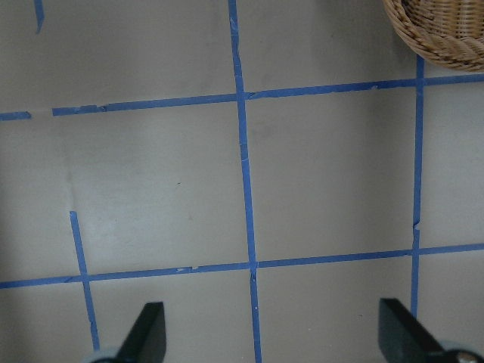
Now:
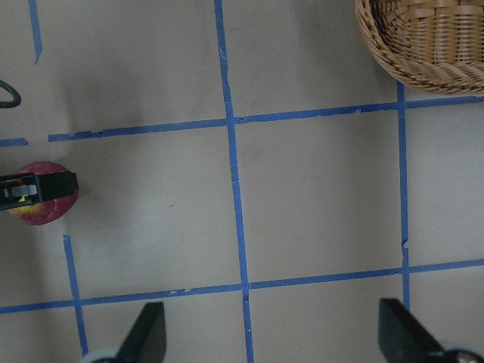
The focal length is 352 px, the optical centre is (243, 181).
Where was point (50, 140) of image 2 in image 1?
[54, 114]
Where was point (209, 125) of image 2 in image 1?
[218, 100]
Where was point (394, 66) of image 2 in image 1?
[416, 39]
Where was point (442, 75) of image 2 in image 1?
[466, 50]
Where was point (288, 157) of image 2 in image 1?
[300, 135]
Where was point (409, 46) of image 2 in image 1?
[432, 18]
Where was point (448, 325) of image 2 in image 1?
[456, 307]
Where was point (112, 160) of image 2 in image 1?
[118, 136]
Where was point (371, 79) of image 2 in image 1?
[390, 54]
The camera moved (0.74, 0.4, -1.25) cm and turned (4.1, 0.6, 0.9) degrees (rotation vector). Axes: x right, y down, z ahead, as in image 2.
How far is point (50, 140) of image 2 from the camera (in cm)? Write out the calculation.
In image 1: (54, 114)
Lens distortion: small
With the camera's turn undone = (54, 114) rotated by (-4.1, -0.6, -0.9) degrees = (50, 142)
Shift in y = 142 − 140 = 2 px, too small to triangulate
Depth by eye ≈ 47.9 cm
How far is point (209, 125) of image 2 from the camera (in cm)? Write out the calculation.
In image 1: (218, 100)
Lens distortion: small
With the camera's turn undone = (218, 100) rotated by (-4.1, -0.6, -0.9) degrees = (214, 127)
Shift in x = 214 − 209 = 5 px, too small to triangulate
Depth by eye ≈ 48.1 cm
